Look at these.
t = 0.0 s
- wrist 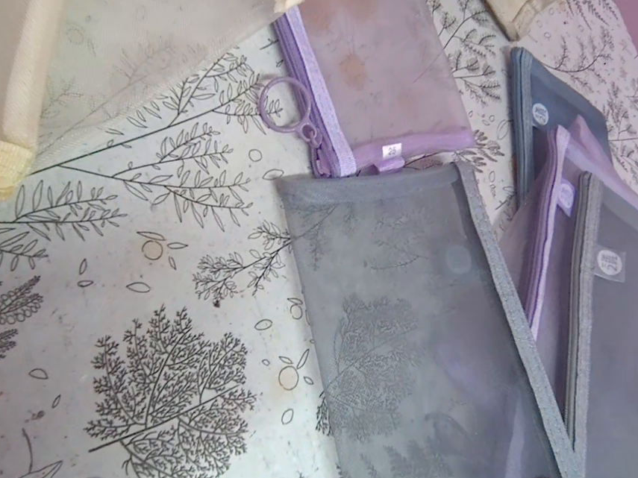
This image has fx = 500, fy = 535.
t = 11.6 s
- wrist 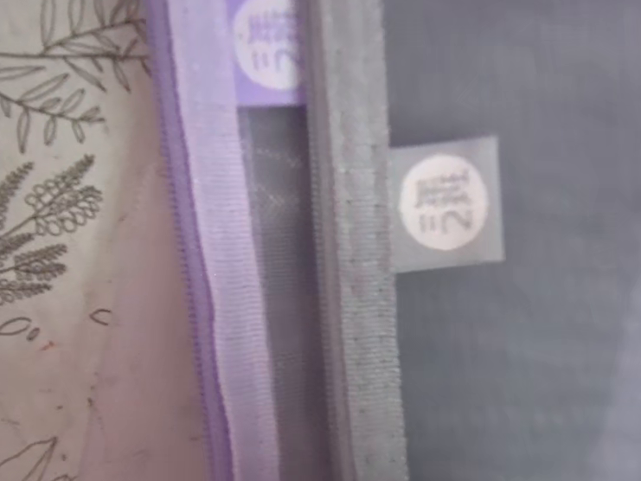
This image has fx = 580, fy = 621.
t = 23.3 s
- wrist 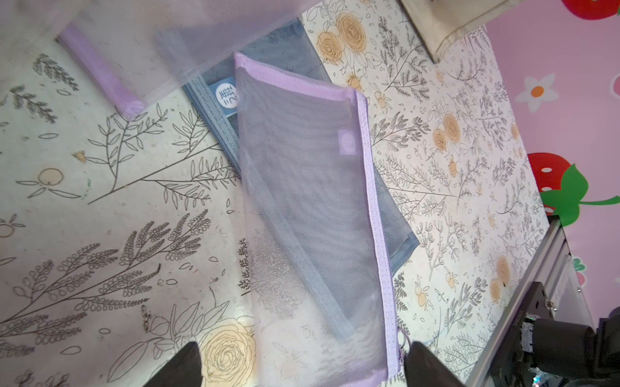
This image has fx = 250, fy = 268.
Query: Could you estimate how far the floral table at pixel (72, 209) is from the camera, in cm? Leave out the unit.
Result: 12.2
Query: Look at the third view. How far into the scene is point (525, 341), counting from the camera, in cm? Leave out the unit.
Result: 31.1
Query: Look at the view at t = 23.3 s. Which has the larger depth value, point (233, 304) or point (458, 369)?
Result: point (458, 369)
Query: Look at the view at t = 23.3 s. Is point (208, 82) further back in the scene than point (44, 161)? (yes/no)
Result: Yes
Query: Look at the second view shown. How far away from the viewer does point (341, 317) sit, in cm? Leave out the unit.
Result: 10.7
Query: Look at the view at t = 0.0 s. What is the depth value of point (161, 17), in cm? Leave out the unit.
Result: 21.1
